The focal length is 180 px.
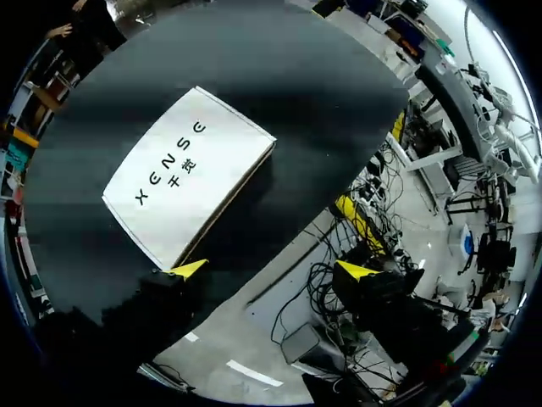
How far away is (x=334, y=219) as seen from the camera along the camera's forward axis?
0.999 m

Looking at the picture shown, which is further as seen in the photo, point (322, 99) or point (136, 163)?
point (322, 99)

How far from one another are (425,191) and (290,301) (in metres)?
1.569

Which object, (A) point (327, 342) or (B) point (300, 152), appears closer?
(B) point (300, 152)

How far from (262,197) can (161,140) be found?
0.146m

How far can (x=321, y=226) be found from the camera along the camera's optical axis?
0.979 metres

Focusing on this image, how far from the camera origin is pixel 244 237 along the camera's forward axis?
21.8cm

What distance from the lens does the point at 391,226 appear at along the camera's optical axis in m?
1.118

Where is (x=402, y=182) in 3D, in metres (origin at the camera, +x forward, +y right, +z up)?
(1.211, 1.094, 0.139)

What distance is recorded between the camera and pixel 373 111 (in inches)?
11.24

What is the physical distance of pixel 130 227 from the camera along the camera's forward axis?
0.153 metres

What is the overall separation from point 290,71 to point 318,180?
207 millimetres

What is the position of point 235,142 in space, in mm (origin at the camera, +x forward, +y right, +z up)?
(187, -41, 63)

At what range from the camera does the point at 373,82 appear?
302mm

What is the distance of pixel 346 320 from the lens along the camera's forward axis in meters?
0.803

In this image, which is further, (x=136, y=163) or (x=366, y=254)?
(x=366, y=254)

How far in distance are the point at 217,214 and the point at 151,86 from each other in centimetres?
27.3
